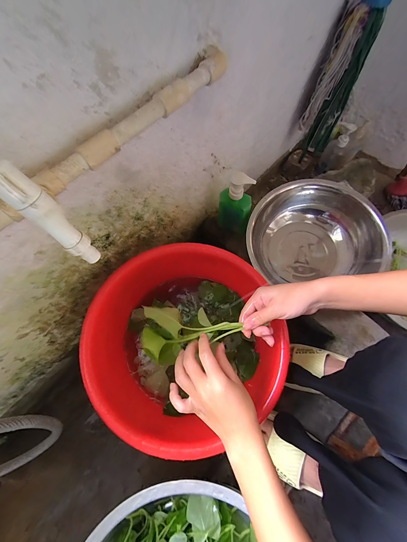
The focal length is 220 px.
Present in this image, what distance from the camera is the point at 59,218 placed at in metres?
0.192

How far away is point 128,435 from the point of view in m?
0.334

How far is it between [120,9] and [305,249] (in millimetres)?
630

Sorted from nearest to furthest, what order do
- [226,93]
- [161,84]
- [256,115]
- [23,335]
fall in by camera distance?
[161,84] < [226,93] < [23,335] < [256,115]

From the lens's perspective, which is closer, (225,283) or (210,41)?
(210,41)

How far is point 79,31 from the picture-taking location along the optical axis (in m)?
0.201

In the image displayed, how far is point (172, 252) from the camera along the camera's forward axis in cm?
44.0

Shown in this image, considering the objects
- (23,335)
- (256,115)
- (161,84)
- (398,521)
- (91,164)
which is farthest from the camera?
(256,115)

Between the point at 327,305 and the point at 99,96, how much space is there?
0.383 metres

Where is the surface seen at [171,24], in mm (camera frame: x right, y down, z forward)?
(-37, -287, 254)

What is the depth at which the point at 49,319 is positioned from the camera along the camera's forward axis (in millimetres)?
449

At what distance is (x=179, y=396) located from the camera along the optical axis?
268 millimetres

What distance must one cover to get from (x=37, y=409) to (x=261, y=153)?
103.2cm

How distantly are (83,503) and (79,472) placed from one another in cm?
6.7

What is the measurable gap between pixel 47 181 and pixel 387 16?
2.298 ft

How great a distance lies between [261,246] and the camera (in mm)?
644

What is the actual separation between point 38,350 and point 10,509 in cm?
47.7

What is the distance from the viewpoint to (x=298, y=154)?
0.899m

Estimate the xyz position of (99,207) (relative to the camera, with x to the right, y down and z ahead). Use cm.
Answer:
(-16.8, -10.2, 35.3)

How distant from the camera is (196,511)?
413mm

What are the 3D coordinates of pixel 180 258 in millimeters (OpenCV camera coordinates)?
(-49, -27, 456)

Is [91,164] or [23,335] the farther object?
[23,335]
